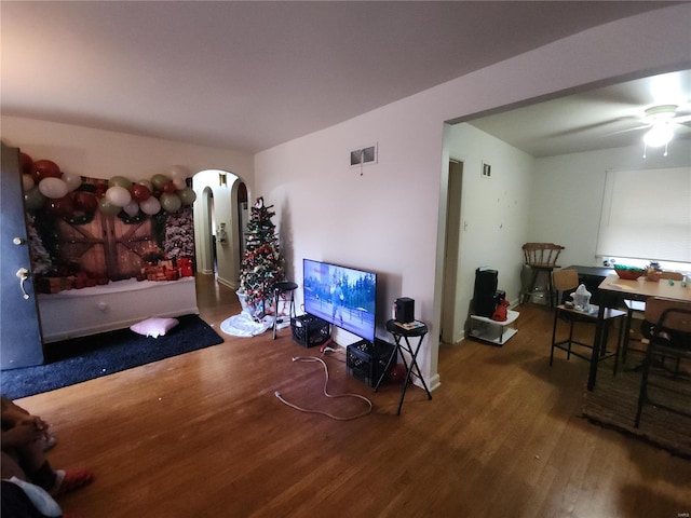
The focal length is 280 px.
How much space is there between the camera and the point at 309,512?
4.80 feet

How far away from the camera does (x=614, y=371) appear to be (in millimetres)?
2654

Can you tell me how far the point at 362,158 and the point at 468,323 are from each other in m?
2.40

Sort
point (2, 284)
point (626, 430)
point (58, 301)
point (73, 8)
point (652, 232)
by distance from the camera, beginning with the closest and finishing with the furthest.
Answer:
point (73, 8), point (626, 430), point (2, 284), point (58, 301), point (652, 232)

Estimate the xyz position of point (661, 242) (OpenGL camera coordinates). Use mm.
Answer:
(4347, 230, -3877)

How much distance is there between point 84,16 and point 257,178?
10.7 ft

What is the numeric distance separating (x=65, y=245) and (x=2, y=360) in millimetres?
1430

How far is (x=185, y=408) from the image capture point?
2236 millimetres

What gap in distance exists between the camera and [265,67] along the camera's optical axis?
1.96m

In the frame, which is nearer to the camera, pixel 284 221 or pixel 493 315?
pixel 493 315

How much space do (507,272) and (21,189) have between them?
5938mm

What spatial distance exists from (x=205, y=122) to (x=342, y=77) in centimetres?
189

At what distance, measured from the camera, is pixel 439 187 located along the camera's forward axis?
2254mm

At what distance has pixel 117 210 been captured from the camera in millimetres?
3641

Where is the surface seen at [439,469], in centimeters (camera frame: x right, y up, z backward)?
(57, -128, -171)

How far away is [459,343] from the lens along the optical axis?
341 centimetres

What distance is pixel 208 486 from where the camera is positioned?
1.60 metres

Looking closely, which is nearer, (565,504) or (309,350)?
(565,504)

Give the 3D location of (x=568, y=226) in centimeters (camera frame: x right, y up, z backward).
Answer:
(367, 54, -464)

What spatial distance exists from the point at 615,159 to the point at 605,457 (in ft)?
14.0

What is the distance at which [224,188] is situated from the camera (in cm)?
593

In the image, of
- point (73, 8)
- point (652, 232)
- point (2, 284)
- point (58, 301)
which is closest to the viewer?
point (73, 8)
